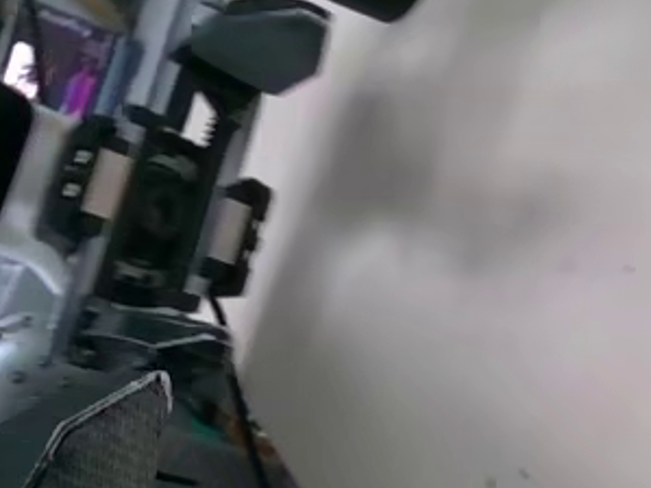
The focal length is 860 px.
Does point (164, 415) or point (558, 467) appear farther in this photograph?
point (558, 467)

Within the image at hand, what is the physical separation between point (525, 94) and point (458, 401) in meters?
0.101

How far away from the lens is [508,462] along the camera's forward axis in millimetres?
234

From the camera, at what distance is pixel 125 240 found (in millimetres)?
257

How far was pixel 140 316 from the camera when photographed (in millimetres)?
231

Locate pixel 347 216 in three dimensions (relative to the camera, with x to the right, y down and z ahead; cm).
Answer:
(1.1, -1.1, 37.9)

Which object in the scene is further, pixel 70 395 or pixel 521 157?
pixel 521 157

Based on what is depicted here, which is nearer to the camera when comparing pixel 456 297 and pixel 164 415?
pixel 164 415

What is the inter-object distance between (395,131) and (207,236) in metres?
0.119

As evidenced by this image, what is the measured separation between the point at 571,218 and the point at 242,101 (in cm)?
10.5

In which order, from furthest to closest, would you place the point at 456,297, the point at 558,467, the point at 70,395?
1. the point at 456,297
2. the point at 558,467
3. the point at 70,395

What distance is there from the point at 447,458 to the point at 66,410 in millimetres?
199

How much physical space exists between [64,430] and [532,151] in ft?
0.698

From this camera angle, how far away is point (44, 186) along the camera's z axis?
26.7cm

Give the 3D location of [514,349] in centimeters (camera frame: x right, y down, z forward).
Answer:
(5.6, 3.1, 24.6)

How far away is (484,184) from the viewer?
286 millimetres

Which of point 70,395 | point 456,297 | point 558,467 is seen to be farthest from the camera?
point 456,297

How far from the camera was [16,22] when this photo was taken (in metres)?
0.314

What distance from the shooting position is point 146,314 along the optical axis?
0.752 ft

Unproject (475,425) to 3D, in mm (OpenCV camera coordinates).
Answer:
(46, 55, 253)

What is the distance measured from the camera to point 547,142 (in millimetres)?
260

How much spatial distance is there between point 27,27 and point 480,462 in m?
0.196

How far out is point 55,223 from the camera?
0.838 feet
